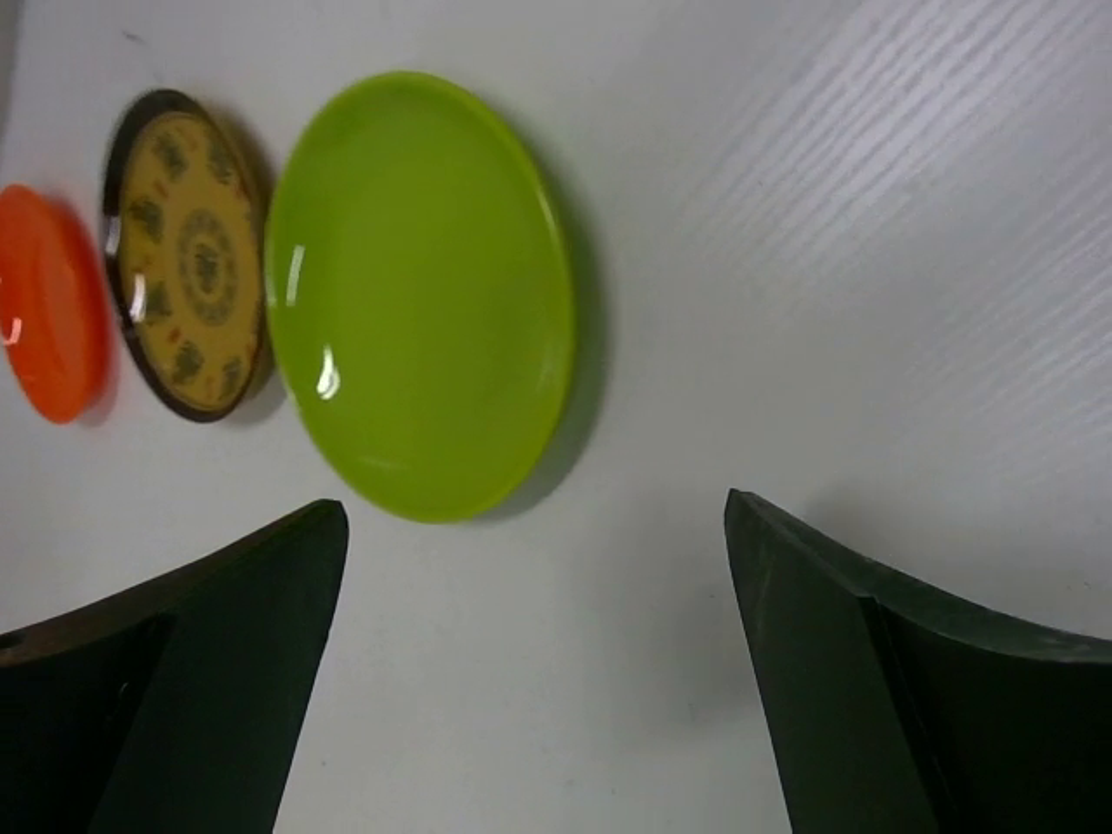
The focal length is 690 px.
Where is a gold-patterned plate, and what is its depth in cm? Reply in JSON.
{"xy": [179, 204], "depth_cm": 33.6}
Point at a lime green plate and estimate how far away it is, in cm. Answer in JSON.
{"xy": [419, 273], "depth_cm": 24.5}
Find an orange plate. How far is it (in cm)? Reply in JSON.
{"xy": [52, 308], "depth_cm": 44.7}
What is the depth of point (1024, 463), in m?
0.151
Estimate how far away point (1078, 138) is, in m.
0.136
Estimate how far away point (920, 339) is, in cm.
15.9
